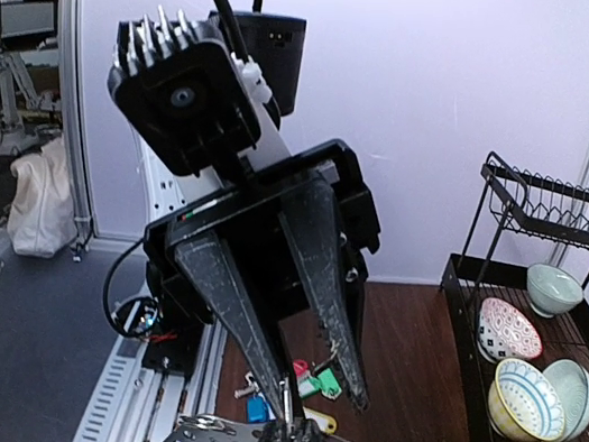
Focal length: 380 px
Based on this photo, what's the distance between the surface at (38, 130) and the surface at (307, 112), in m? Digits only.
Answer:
0.978
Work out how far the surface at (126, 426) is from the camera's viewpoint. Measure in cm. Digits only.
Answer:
36.1
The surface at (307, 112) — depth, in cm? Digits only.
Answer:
61.2
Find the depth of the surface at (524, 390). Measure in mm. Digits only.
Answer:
405
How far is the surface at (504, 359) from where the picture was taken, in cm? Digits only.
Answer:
40.2
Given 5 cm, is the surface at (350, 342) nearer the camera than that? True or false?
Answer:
false
